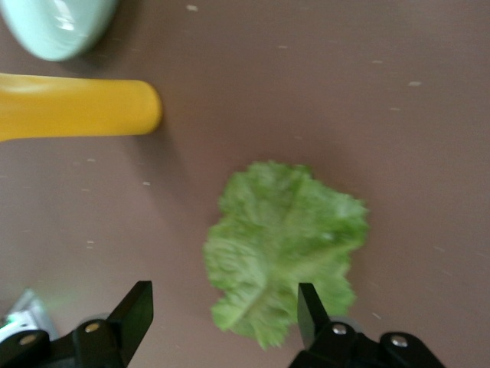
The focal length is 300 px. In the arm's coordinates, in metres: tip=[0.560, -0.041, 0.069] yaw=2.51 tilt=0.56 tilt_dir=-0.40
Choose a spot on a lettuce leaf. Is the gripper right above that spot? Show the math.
Lettuce leaf: at (286, 231)
Spot straight below the gripper: (275, 250)
Gap right in the picture ≈ 0.008 m
Gap up in the picture ≈ 0.016 m
Picture right, in the arm's axes = (cos(yaw), sin(yaw)) = (cos(2.51), sin(2.51)) = (-0.807, 0.590)
Picture up, in the arm's axes = (-sin(yaw), cos(yaw)) = (-0.590, -0.807)
Move = gap right · picture right + gap up · picture up = 0.008 · (-0.807, 0.590) + 0.016 · (-0.590, -0.807) = (-0.016, -0.008) m
Goal = tip + move = (0.560, -0.041) + (-0.016, -0.008) = (0.544, -0.049) m
Distance to move = √((-0.016)² + (-0.008)²) = 0.018 m
Lined up (within 0.02 m)? 0.018 < 0.02, so yes
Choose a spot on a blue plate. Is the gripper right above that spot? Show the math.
Blue plate: at (55, 30)
Spot straight below the gripper: (275, 250)
Gap right in the picture ≈ -0.254 m
Gap up in the picture ≈ 0.182 m
Picture right, in the arm's axes = (cos(yaw), sin(yaw)) = (cos(2.51), sin(2.51)) = (-0.807, 0.590)
Picture up, in the arm's axes = (-sin(yaw), cos(yaw)) = (-0.590, -0.807)
Move = gap right · picture right + gap up · picture up = -0.254 · (-0.807, 0.590) + 0.182 · (-0.590, -0.807) = (0.098, -0.297) m
Goal = tip + move = (0.560, -0.041) + (0.098, -0.297) = (0.658, -0.338) m
Distance to move = √(0.098² + (-0.297)²) = 0.313 m
Lined up (within 0.02 m)? 0.313 ≥ 0.02, so no
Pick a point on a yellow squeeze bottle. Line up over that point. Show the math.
Yellow squeeze bottle: at (40, 106)
Spot straight below the gripper: (275, 250)
Gap right in the picture ≈ -0.118 m
Gap up in the picture ≈ 0.102 m
Picture right, in the arm's axes = (cos(yaw), sin(yaw)) = (cos(2.51), sin(2.51)) = (-0.807, 0.590)
Picture up, in the arm's axes = (-sin(yaw), cos(yaw)) = (-0.590, -0.807)
Move = gap right · picture right + gap up · picture up = -0.118 · (-0.807, 0.590) + 0.102 · (-0.590, -0.807) = (0.035, -0.152) m
Goal = tip + move = (0.560, -0.041) + (0.035, -0.152) = (0.595, -0.193) m
Distance to move = √(0.035² + (-0.152)²) = 0.156 m
Lined up to begin with (within 0.02 m)? 0.156 ≥ 0.02, so no
